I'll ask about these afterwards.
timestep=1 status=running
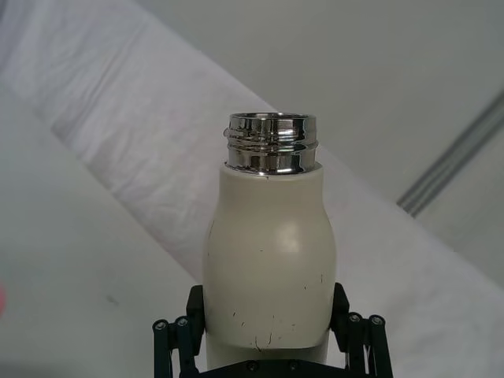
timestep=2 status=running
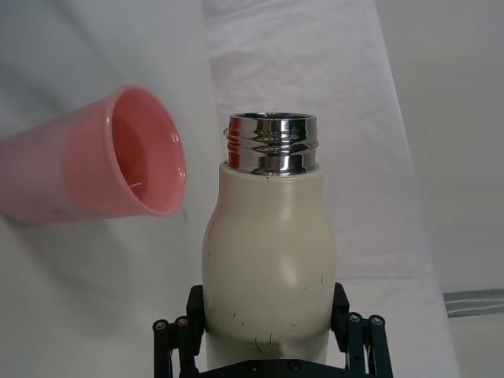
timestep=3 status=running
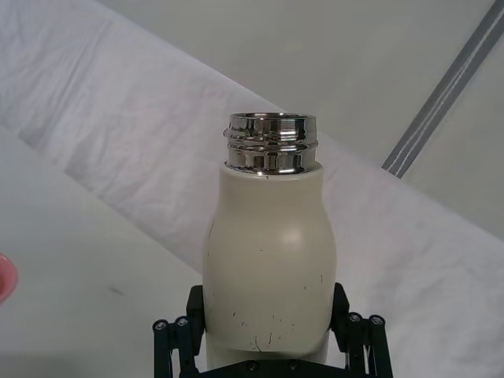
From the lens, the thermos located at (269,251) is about 12.9 cm away.
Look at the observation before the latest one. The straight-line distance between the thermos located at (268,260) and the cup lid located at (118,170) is 7.4 cm.
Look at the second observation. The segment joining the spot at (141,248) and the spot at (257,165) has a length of 18.3 cm.
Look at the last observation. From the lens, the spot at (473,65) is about 68.4 cm away.
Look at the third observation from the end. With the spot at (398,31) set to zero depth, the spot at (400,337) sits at -22.0 cm.
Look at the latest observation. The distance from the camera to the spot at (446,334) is 49.3 cm.
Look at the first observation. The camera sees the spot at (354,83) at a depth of 74.4 cm.
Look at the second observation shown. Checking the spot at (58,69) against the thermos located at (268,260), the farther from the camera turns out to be the spot at (58,69).
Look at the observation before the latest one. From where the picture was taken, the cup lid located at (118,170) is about 13.0 cm away.
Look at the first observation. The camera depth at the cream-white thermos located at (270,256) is 13.0 cm.
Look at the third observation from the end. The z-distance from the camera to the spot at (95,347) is 32.5 cm.
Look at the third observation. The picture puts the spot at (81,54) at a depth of 63.1 cm.
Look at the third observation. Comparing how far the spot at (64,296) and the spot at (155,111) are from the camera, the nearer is the spot at (64,296).
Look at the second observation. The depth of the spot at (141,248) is 26.9 cm.
